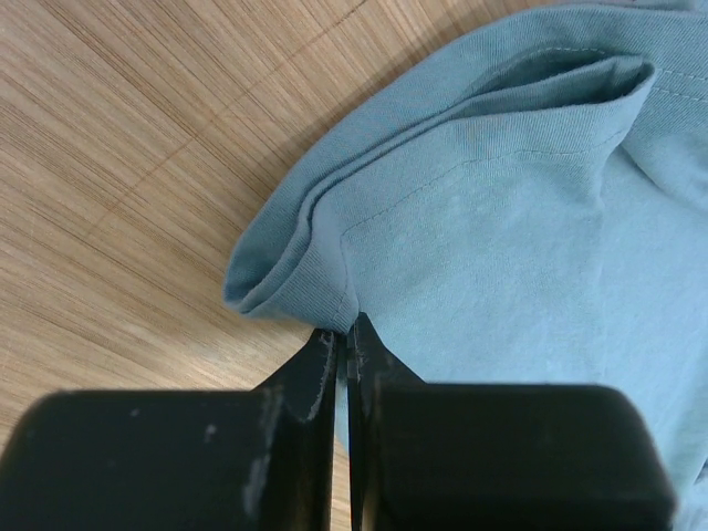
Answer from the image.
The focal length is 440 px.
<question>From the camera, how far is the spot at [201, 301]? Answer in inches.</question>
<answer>Roughly 5.1in from the viewpoint.</answer>
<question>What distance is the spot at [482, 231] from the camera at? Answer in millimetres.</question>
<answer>Looks like 167mm.</answer>
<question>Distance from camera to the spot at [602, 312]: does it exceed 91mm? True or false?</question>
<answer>true</answer>
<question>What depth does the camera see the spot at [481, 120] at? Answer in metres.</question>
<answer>Roughly 0.144m from the viewpoint.</answer>
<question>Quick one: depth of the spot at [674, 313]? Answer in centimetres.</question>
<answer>That's 23.4cm.</answer>
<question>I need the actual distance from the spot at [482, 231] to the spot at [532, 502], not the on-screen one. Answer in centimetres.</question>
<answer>roughly 14.6cm</answer>
